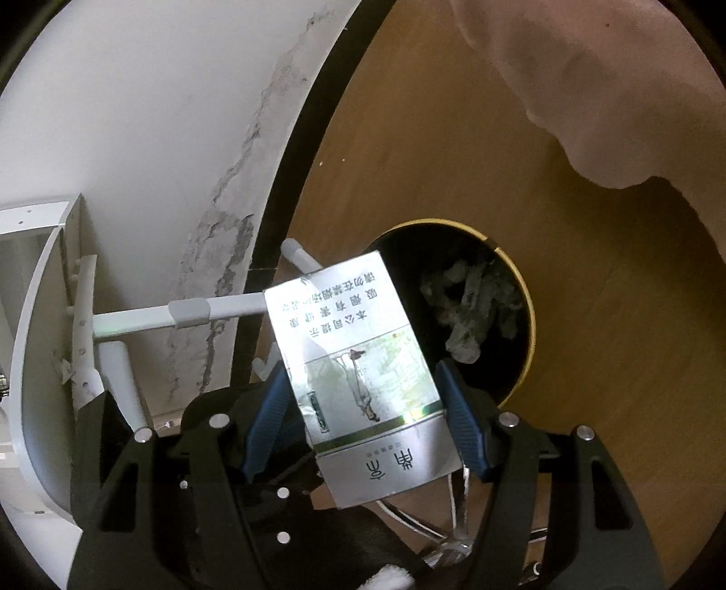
Is point x=312, y=417 less than 5.8 cm away from where the picture was taken? (Y/N) -> N
Where along the depth axis is point x=389, y=485, counting from the camera in cm? -> The camera is separated from point x=389, y=485 by 8.8 cm.
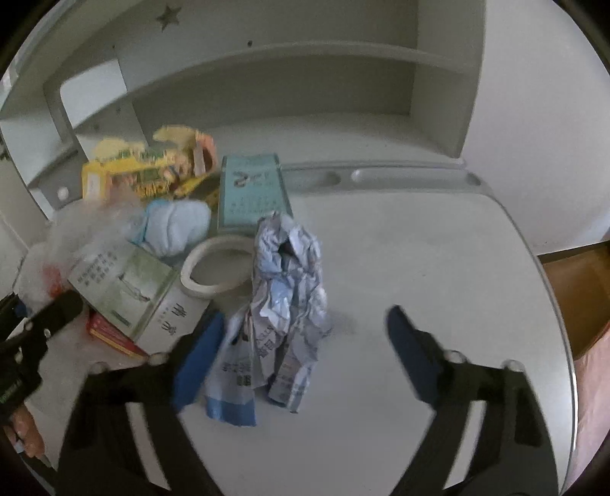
Is point x=244, y=287 less than 30 cm away from where the picture was taken? (Y/N) -> Y
Where along the depth axis is point x=225, y=414, counting from the camera in cm? -> The camera is separated from point x=225, y=414 by 8.9 cm.
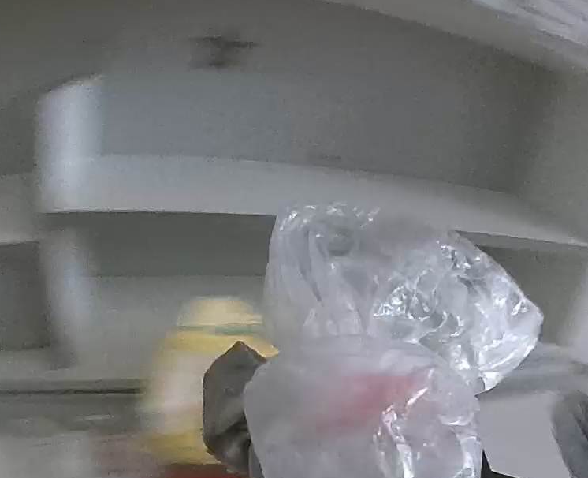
Is point x=372, y=379 less than 4 cm away from where the picture was taken? (Y/N) -> N
Where along the depth axis is point x=83, y=42, counting from the camera in cm? -> The camera is separated from point x=83, y=42 by 45.8 cm.
